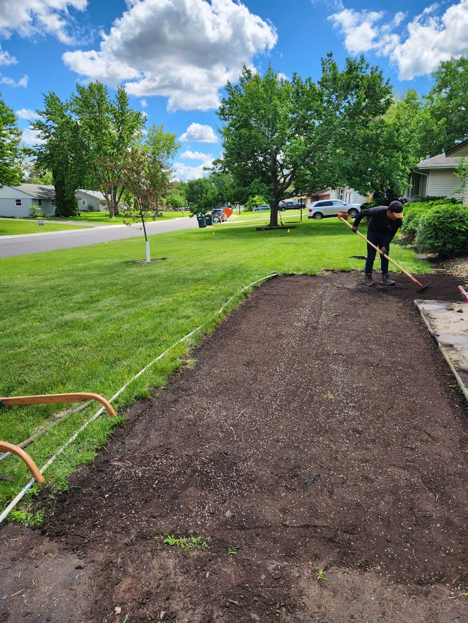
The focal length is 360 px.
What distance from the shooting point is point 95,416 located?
3.03 meters

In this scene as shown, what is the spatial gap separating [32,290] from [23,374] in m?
4.87

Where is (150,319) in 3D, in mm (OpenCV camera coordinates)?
(-1319, 123, 5605)

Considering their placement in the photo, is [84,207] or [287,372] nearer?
[287,372]

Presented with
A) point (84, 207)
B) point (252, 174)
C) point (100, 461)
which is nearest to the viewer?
point (100, 461)

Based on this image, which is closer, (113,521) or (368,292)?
(113,521)

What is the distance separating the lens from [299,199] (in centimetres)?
3931

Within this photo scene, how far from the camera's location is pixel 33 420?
3.09 metres

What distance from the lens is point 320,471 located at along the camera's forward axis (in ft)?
7.97

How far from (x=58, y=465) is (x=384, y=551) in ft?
6.95

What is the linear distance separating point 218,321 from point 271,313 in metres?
0.96

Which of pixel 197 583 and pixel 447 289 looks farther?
pixel 447 289

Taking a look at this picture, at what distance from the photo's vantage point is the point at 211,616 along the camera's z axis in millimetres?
1589

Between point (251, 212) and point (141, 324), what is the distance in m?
68.2

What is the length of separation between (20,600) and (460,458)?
275 cm

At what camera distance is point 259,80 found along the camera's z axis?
72.1 feet

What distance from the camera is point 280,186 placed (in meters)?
23.1

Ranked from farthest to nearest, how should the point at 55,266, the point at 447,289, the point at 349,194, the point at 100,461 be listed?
the point at 349,194 > the point at 55,266 > the point at 447,289 > the point at 100,461

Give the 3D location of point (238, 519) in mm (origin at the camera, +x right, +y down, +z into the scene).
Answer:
(27, 1212, 2078)

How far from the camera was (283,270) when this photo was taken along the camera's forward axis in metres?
9.16

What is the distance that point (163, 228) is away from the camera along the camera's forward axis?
111 feet

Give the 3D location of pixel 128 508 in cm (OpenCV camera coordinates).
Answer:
(-65, 121, 218)

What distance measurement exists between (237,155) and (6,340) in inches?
754
